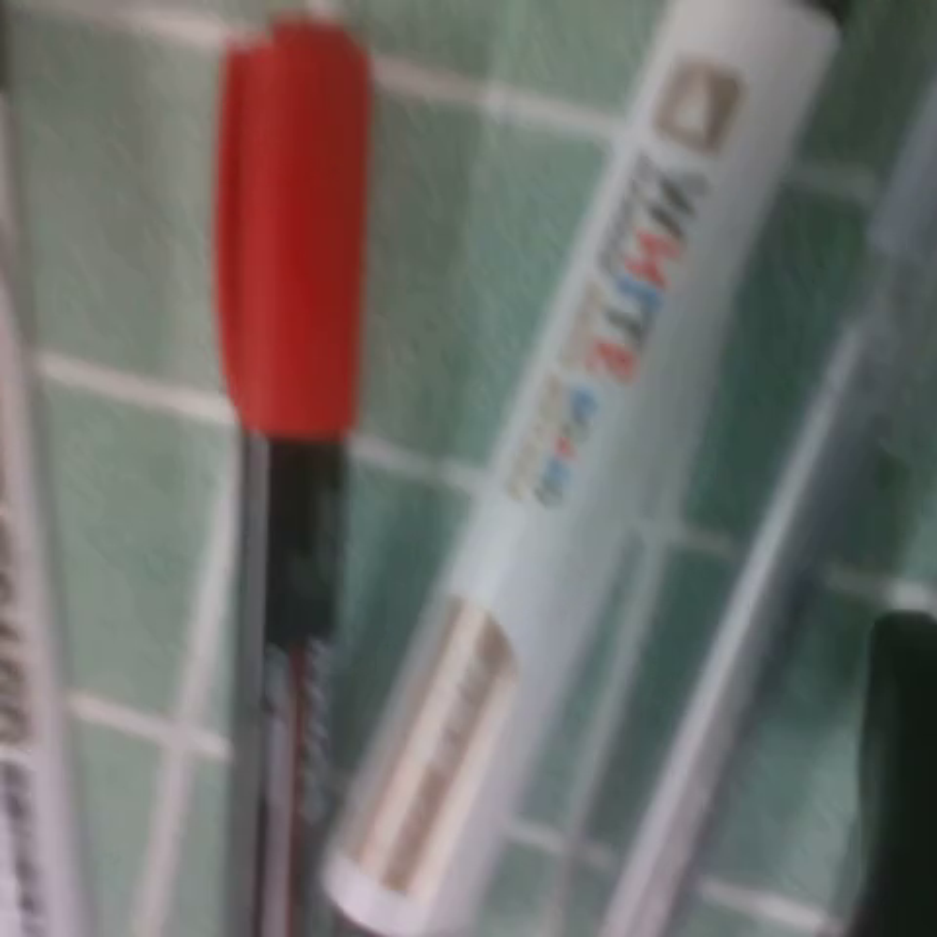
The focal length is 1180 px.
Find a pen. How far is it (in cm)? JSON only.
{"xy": [734, 69], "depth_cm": 11.5}
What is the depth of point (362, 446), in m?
0.140
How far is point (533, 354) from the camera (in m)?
0.135
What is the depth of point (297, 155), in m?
0.123
